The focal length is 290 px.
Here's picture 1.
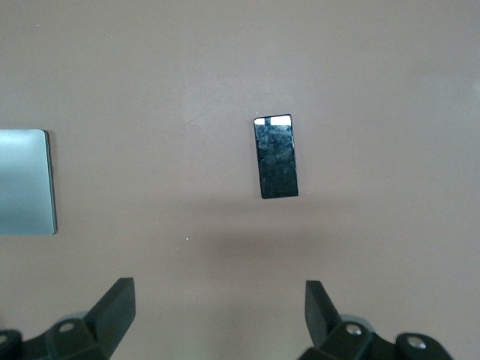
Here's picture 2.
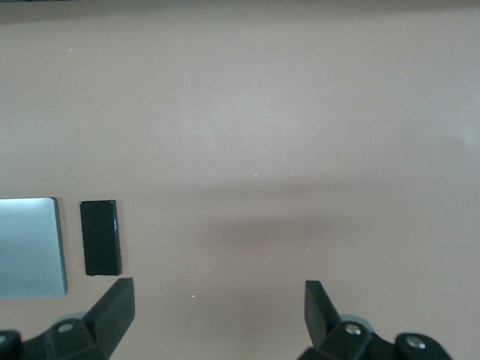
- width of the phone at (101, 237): 7.4 centimetres
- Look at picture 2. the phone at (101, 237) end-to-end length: 15.5 centimetres
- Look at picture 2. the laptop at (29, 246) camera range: 59.2 centimetres
